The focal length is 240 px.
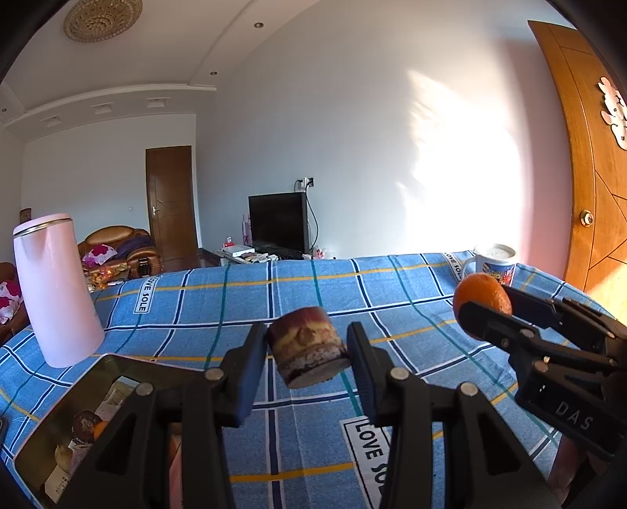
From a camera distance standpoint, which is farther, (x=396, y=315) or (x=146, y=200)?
(x=146, y=200)

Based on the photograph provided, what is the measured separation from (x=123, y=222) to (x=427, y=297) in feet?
13.973

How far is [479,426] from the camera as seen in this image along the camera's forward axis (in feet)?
0.158

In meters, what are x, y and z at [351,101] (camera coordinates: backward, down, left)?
(-1.241, -1.065, -0.284)

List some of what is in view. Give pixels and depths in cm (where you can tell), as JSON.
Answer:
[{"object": "pink kettle", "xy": [55, 290]}, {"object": "blue checked cloth", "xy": [314, 450], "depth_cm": 14.7}, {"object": "shiny tray", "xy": [118, 372], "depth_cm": 19.1}]

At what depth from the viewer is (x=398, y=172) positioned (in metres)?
1.171

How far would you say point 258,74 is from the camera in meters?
1.870

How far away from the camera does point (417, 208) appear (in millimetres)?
1142

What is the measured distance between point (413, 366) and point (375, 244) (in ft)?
4.046

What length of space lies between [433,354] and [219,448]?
0.901 feet

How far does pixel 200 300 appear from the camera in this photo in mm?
364

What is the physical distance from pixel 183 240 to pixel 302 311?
4463 millimetres

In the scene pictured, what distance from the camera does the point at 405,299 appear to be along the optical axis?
0.386 m

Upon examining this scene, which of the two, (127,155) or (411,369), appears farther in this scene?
(127,155)

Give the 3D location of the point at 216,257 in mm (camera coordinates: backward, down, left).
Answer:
(-3661, -176, 1450)

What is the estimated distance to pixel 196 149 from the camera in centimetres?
360.1

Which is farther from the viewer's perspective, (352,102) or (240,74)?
(240,74)

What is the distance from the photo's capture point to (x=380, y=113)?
112.8 cm
